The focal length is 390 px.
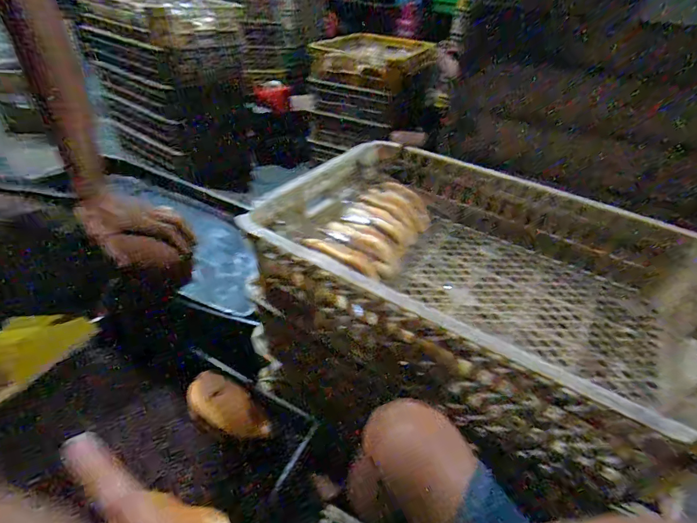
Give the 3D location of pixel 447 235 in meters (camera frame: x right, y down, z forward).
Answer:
(0.189, -0.049, 0.747)

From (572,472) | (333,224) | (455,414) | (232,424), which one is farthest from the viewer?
(333,224)

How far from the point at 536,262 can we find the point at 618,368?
0.225 metres

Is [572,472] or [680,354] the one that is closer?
[572,472]

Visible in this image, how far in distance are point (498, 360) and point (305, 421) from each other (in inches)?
12.47

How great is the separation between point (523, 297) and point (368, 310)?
0.300 meters

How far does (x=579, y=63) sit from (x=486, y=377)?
53.6 centimetres

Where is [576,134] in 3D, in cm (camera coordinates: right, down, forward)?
(40.6, -22.6, 69.3)

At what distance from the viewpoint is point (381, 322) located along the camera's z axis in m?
0.477

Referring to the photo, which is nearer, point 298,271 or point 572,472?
point 572,472

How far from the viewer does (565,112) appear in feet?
2.270

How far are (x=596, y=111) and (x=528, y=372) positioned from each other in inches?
18.20

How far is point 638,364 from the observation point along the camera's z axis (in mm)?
536

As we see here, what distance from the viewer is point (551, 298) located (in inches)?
24.81

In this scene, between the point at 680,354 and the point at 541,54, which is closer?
the point at 680,354

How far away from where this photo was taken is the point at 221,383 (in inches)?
23.09

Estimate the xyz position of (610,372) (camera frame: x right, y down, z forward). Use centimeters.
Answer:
(34.5, 14.7, 51.4)

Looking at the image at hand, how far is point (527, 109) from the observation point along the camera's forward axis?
814 millimetres

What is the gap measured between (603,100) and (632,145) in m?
0.080

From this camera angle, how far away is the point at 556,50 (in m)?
0.677

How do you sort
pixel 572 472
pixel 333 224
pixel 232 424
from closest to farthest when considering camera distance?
1. pixel 572 472
2. pixel 232 424
3. pixel 333 224

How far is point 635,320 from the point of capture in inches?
23.26

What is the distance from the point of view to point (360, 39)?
149.2cm
